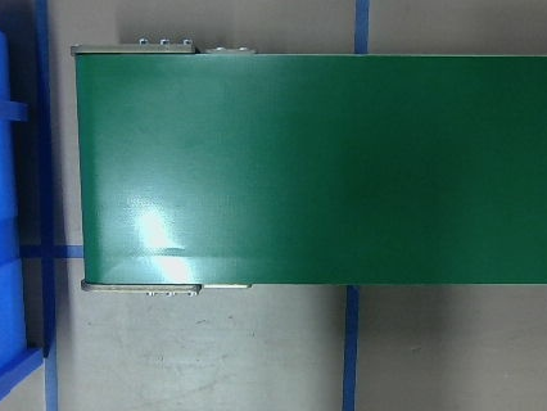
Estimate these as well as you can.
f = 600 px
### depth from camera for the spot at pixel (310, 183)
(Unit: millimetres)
391

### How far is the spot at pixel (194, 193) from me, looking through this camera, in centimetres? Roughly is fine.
40

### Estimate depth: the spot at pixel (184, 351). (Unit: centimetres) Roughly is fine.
48

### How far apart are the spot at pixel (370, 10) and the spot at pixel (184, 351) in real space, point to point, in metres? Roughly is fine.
0.30

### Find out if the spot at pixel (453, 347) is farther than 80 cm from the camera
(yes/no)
no

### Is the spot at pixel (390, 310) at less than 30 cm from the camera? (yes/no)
no

